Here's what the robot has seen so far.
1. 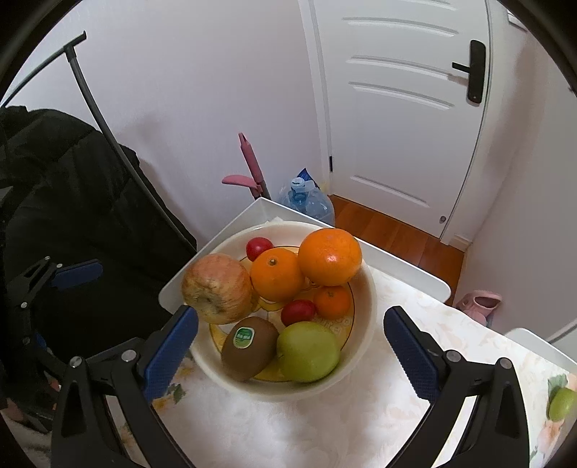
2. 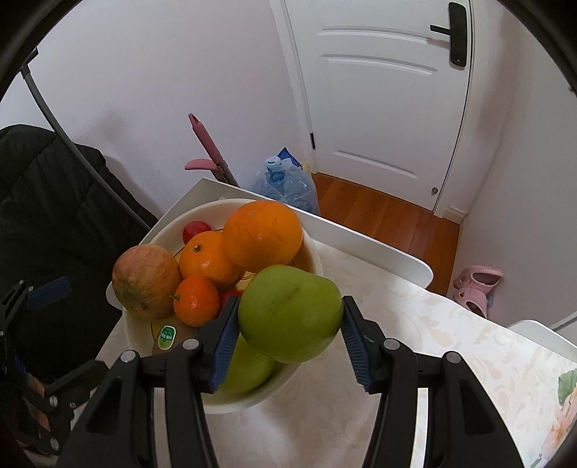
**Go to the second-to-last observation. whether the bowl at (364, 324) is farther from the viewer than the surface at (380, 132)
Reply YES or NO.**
NO.

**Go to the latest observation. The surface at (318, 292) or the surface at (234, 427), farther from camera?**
The surface at (234, 427).

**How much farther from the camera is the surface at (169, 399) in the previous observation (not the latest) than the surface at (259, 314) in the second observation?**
84 millimetres.

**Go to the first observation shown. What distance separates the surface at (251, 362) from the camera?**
166 millimetres.

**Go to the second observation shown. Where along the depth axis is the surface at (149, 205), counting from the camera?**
602 millimetres.

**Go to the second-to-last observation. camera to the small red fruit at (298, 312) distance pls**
195 millimetres.

